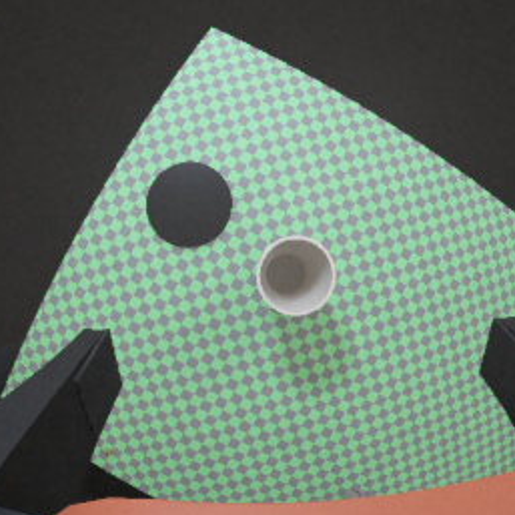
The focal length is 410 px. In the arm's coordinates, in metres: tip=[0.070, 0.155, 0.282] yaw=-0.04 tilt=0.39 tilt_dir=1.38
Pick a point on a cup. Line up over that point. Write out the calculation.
Cup: pixel (295, 275)
Where the gripper would land: (255, 286)
Gap right in the picture ≈ 0.047 m
Gap up in the picture ≈ 0.013 m
Picture right, in the arm's axes = (cos(yaw), sin(yaw)) = (cos(-0.04), sin(-0.04)) = (0.999, -0.040)
Picture up, in the arm's axes = (-sin(yaw), cos(yaw)) = (0.040, 0.999)
Move = gap right × picture right + gap up × picture up = 0.047 × (0.999, -0.040) + 0.013 × (0.040, 0.999) = (0.047, 0.011) m
Target = tip + move = (0.070, 0.155) + (0.047, 0.011) = (0.117, 0.166) m
Distance to move = √(0.047² + 0.011²) = 0.048 m
Lined up to begin with (within 0.02 m)? 0.048 ≥ 0.02, so no
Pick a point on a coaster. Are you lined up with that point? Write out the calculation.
Coaster: pixel (189, 205)
Where the gripper would land: (255, 286)
Gap right in the picture ≈ -0.075 m
Gap up in the picture ≈ 0.095 m
Picture right, in the arm's axes = (cos(yaw), sin(yaw)) = (cos(-0.04), sin(-0.04)) = (0.999, -0.040)
Picture up, in the arm's axes = (-sin(yaw), cos(yaw)) = (0.040, 0.999)
Move = gap right × picture right + gap up × picture up = -0.075 × (0.999, -0.040) + 0.095 × (0.040, 0.999) = (-0.071, 0.098) m
Target = tip + move = (0.070, 0.155) + (-0.071, 0.098) = (-0.001, 0.253) m
Distance to move = √((-0.071)² + 0.098²) = 0.121 m
Lined up (within 0.02 m)? 0.121 ≥ 0.02, so no
